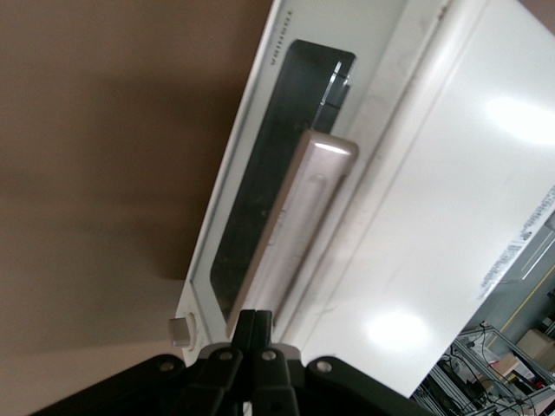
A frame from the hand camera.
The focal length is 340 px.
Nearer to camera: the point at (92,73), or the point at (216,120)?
The point at (92,73).
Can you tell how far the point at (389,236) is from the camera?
Around 7 inches.
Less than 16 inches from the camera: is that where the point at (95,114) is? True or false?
True.
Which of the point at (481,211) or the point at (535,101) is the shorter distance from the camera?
The point at (535,101).
